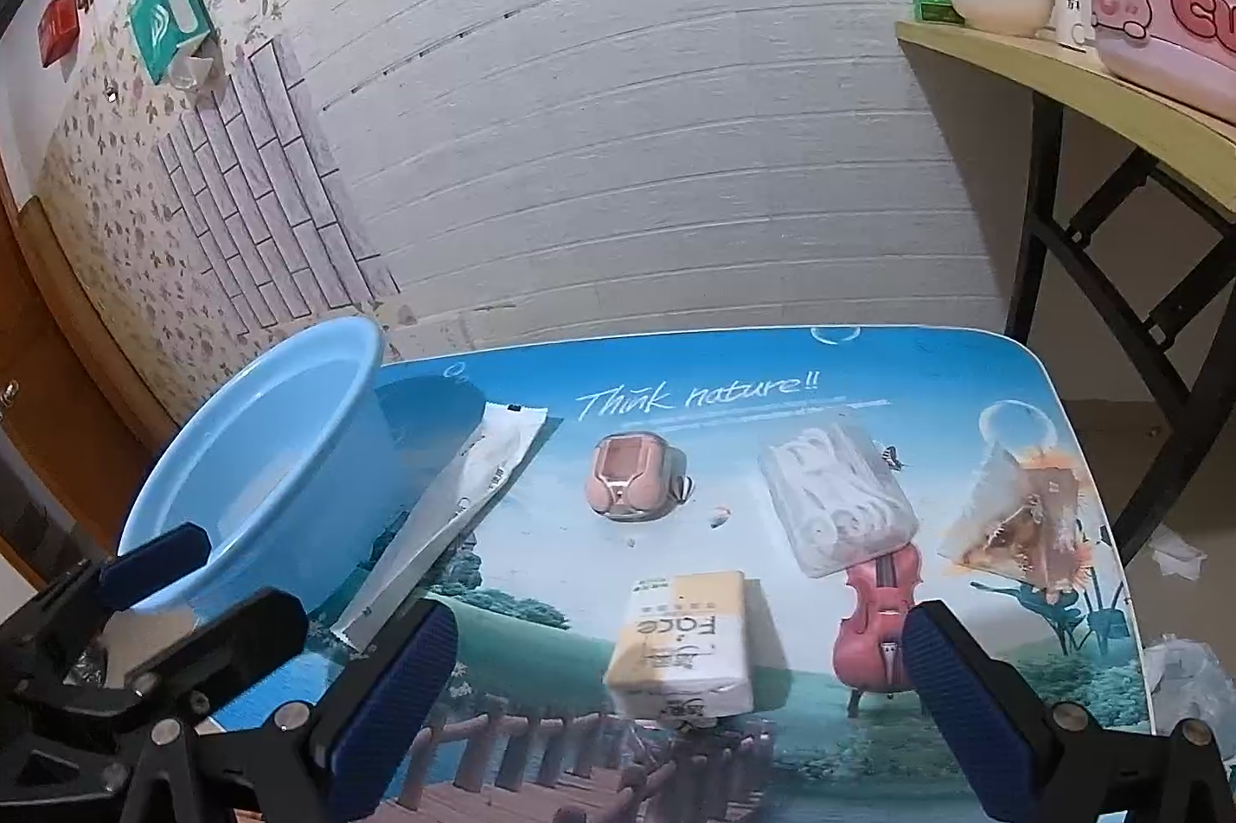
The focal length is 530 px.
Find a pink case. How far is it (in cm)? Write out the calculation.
Position in the image: (629, 477)
Edges: (638, 431), (638, 522)
Size in the image = 522 - 431 = 91 px
Actual size ~ 4.6 cm
Distance from the camera = focal length * actual size / size in the image = 530 * 4.6 / 91 = 26.8 cm
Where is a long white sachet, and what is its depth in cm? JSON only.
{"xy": [434, 529], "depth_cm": 27.3}
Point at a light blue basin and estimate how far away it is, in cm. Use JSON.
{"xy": [270, 460], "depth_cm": 34.9}
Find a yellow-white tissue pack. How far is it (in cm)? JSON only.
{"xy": [682, 646], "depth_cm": 17.3}
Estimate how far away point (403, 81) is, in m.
0.591
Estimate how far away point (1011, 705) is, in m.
0.065
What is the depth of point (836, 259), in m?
0.751
